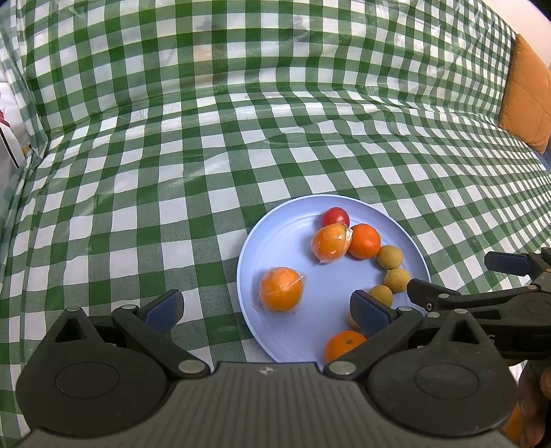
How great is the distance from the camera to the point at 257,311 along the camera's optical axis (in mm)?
214

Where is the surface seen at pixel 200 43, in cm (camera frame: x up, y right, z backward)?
(32.1, -11.9, -34.4)

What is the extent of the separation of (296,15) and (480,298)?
1.640ft

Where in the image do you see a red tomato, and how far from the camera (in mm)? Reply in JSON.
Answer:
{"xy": [335, 217], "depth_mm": 259}

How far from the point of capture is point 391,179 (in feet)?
1.12

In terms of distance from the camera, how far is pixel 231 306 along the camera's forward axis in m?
0.23

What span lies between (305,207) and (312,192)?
39mm

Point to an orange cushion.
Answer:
(527, 93)

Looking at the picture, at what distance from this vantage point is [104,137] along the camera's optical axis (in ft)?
1.11

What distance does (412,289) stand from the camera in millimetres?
162

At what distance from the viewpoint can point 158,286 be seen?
0.23 meters

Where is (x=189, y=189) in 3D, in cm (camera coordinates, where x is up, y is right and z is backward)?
(4.8, -9.6, -29.4)

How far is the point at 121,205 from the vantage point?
0.886 feet

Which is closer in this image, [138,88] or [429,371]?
[429,371]

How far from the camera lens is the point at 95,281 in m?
0.22

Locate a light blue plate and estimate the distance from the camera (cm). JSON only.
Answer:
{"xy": [286, 238], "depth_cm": 26.5}

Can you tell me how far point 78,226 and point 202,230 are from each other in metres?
0.16

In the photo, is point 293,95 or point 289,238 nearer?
point 289,238

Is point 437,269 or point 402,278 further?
point 437,269

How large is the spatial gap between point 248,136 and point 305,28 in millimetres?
259
